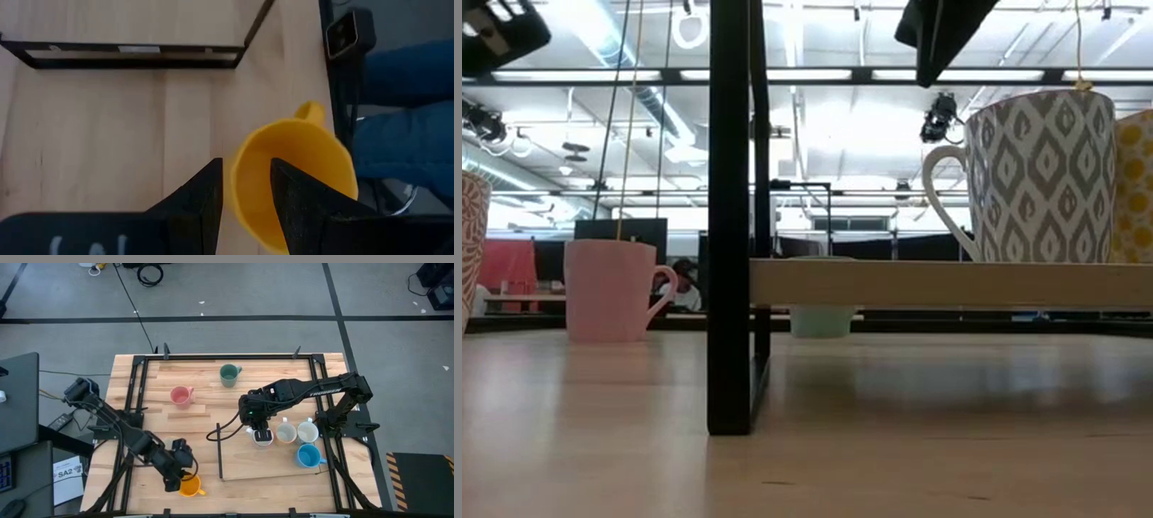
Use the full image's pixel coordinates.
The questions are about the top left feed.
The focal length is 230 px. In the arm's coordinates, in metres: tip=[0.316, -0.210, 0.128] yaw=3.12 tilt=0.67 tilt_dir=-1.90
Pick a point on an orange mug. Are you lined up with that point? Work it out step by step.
Orange mug: at (324, 162)
Where the gripper would land, going straight down: (232, 175)
Gap right in the picture ≈ 0.076 m
Gap up in the picture ≈ 0.013 m
Picture right, in the arm's axes = (cos(yaw), sin(yaw)) = (cos(3.12), sin(3.12)) = (-1.000, 0.022)
Picture up, in the arm's axes = (-sin(yaw), cos(yaw)) = (-0.022, -1.000)
Move = gap right × picture right + gap up × picture up = 0.076 × (-1.000, 0.022) + 0.013 × (-0.022, -1.000) = (-0.076, -0.011) m
Target = tip + move = (0.316, -0.210) + (-0.076, -0.011) = (0.240, -0.221) m
Length of the move = √((-0.076)² + (-0.011)²) = 0.077 m
Lined up (within 0.02 m)? 0.077 ≥ 0.02, so no
